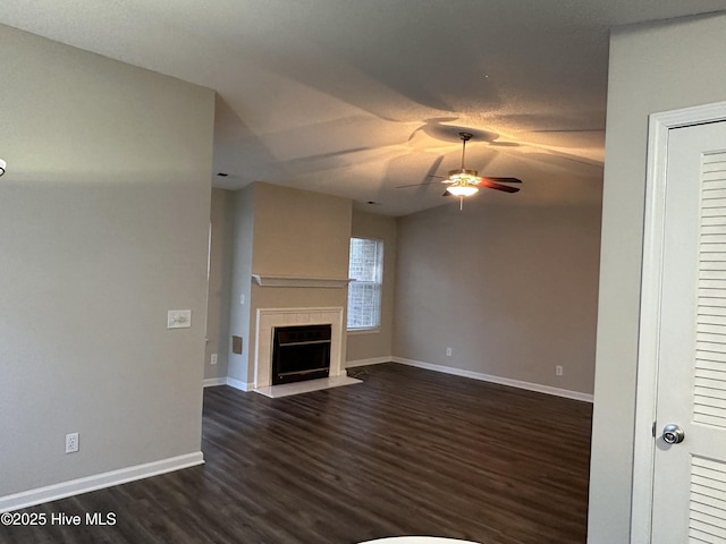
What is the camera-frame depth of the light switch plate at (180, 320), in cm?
350.2
